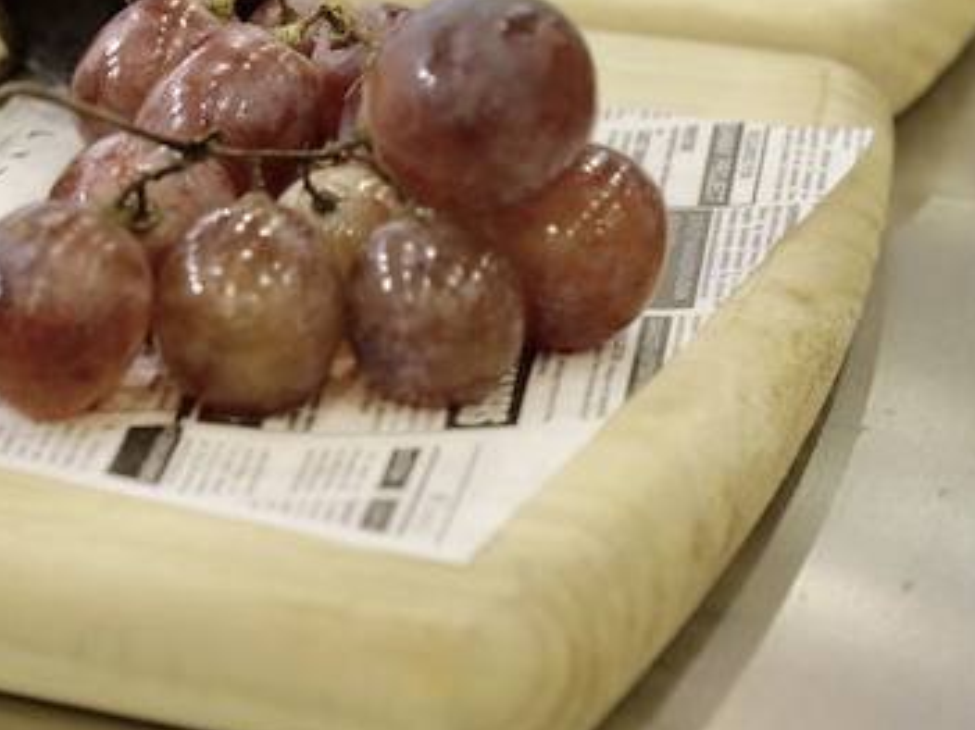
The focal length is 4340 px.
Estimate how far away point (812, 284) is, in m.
0.627
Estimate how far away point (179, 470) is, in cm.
57.7
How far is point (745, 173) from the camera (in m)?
0.664
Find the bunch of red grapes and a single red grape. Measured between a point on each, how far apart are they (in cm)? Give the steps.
Bunch of red grapes: pixel (312, 204), depth ≈ 60.3 cm
Single red grape: pixel (479, 98), depth ≈ 57.9 cm
Difference in the image plane ≈ 2.6 cm
Depth difference = 60.3 - 57.9 = 2.4 cm
Straight-line distance = √(difference in the image plane² + depth difference²) = √(2.6² + 2.4²) = 3.5 cm
